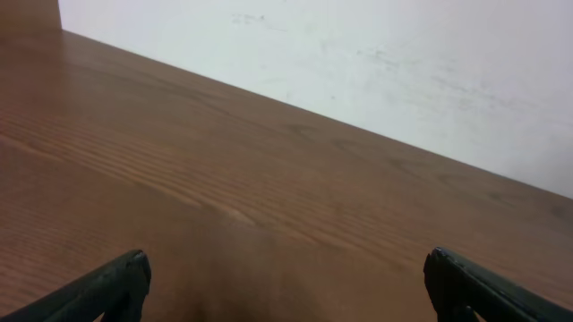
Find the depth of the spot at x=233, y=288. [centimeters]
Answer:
The spot at x=233, y=288 appears at a camera distance of 25.3 cm.
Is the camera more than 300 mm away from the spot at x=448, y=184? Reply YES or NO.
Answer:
YES.
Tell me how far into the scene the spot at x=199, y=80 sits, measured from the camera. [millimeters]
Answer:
The z-distance from the camera to the spot at x=199, y=80 is 585 mm.
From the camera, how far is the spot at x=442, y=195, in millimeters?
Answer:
The depth of the spot at x=442, y=195 is 483 mm.
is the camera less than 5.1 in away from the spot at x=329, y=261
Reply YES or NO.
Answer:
NO.
